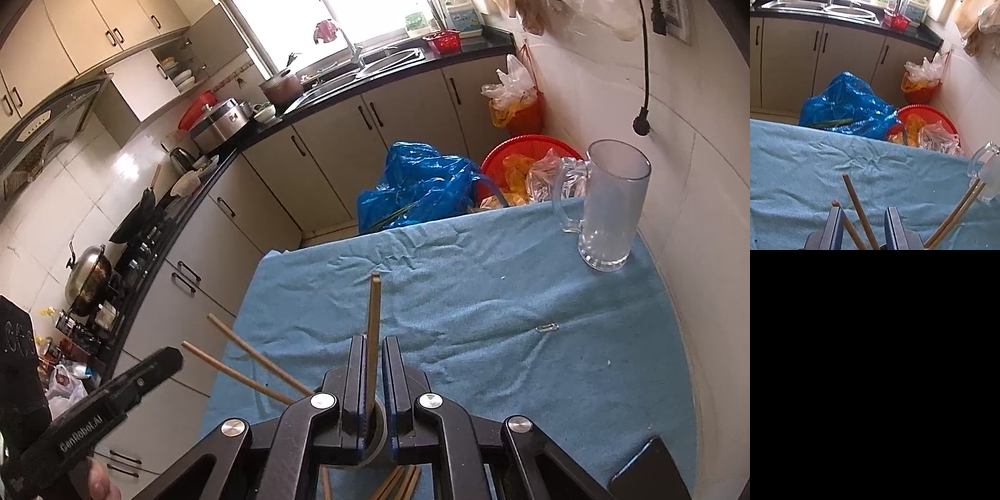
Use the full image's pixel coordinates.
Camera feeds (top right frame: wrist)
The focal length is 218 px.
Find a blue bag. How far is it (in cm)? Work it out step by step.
Pixel: (844, 108)
Edges: (812, 96), (898, 112)
Apparent size = √((898 - 812)² + (112 - 96)²) = 87 px
Actual size ≈ 29.9 cm
Distance from the camera = focal length · actual size / apparent size = 218 · 29.9 / 87 = 74.9 cm
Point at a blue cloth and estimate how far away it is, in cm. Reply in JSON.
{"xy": [781, 175], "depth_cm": 38.3}
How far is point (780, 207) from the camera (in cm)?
34.2
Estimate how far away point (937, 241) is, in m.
0.233
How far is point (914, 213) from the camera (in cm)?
40.7
